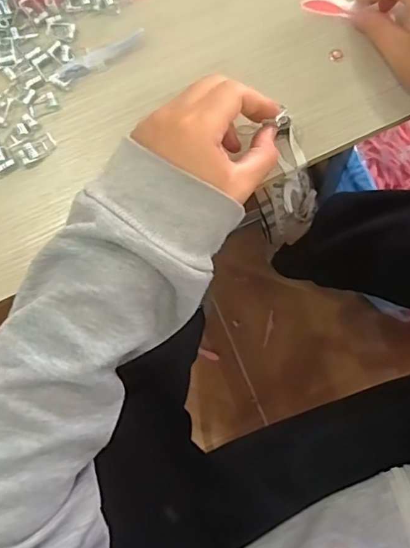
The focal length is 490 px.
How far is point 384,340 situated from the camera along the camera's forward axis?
1089mm

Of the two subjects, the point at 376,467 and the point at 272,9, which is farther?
the point at 376,467

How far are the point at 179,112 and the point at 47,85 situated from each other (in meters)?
0.174

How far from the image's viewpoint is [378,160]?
991 millimetres

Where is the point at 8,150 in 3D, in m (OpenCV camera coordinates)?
(-0.156, -0.103, 0.418)

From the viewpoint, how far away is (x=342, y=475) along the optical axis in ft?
2.086

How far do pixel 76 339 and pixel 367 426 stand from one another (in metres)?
0.483

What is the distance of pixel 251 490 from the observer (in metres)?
0.531

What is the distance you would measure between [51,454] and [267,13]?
36.2cm

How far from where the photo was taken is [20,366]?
305 mm

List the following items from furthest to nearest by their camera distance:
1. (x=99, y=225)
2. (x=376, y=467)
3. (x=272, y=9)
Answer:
1. (x=376, y=467)
2. (x=272, y=9)
3. (x=99, y=225)

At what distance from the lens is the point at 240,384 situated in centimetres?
112.5

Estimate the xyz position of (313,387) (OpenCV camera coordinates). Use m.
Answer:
(0.249, 0.248, 1.110)

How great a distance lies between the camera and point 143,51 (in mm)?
413

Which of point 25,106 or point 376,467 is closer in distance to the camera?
point 25,106

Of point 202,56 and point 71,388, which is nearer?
point 71,388

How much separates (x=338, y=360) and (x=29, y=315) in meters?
0.898

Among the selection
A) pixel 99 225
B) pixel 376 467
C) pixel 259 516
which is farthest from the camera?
pixel 376 467

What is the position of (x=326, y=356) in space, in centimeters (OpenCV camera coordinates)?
(28.0, 18.2, 110.9)

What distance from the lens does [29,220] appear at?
16.13 inches

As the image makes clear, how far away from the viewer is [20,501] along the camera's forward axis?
0.308 meters

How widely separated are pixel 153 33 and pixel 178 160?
18.2 centimetres

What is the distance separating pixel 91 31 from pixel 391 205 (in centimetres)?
40.7
